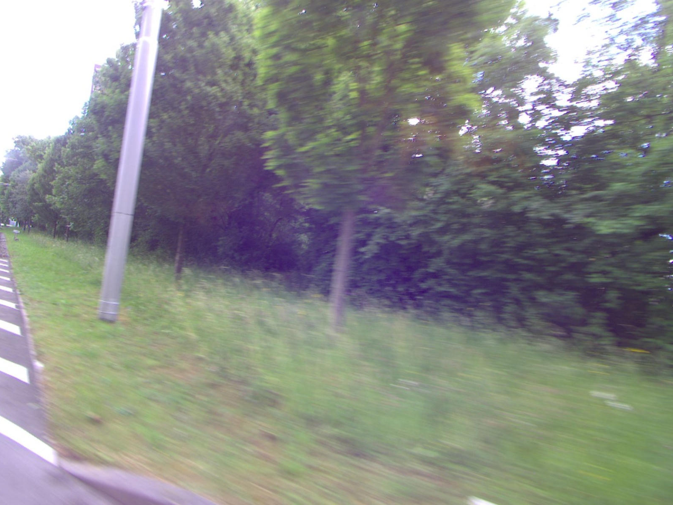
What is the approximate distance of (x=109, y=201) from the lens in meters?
22.9

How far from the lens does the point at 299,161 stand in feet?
20.6

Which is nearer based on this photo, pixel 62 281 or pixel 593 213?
pixel 593 213

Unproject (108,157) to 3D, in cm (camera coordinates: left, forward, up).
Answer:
(696, 1239, 279)

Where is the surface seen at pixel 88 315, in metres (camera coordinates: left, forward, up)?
(4.81, 7.81, -1.18)

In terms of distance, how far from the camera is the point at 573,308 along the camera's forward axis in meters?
9.57

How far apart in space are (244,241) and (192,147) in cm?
927

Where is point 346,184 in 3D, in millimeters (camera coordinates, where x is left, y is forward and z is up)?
(-132, 5755, 904)

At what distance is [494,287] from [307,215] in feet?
25.6

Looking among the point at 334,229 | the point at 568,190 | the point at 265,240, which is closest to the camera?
the point at 568,190

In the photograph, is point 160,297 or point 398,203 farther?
point 160,297

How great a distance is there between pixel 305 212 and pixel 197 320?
8982mm

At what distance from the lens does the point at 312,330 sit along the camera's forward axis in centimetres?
737

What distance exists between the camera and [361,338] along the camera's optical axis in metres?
6.39

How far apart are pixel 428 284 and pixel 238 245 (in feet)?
41.5

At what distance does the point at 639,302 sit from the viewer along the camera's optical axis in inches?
350

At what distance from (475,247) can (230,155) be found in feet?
24.5

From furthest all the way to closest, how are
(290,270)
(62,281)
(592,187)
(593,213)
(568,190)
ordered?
(290,270) → (62,281) → (568,190) → (592,187) → (593,213)

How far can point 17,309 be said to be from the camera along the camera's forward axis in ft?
24.1

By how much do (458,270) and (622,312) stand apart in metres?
3.52

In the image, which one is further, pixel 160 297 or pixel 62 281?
pixel 62 281

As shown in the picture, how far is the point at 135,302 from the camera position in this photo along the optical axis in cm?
944

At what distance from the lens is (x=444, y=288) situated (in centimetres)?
1119
